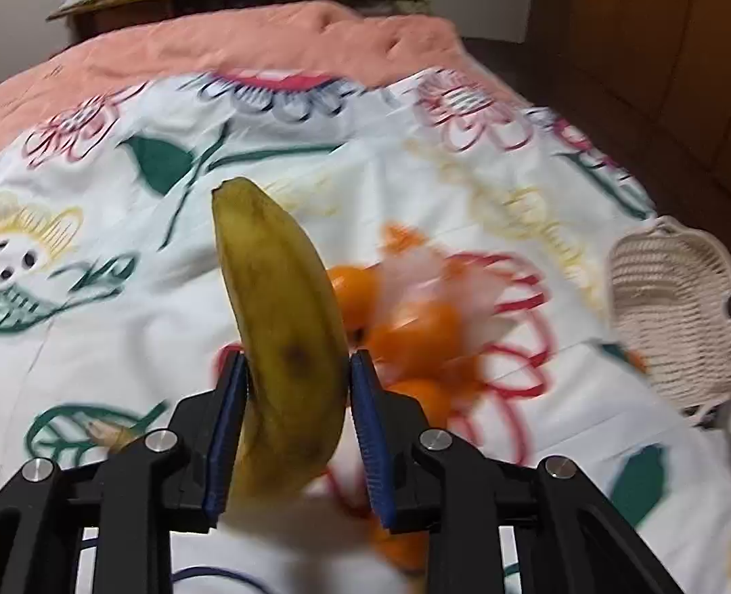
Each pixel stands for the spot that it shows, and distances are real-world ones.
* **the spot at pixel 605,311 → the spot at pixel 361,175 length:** 23.9 centimeters
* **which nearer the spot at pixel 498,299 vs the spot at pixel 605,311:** the spot at pixel 498,299
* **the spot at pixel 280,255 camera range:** 10.1 centimeters
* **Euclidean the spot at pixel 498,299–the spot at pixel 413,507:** 17.0 centimeters
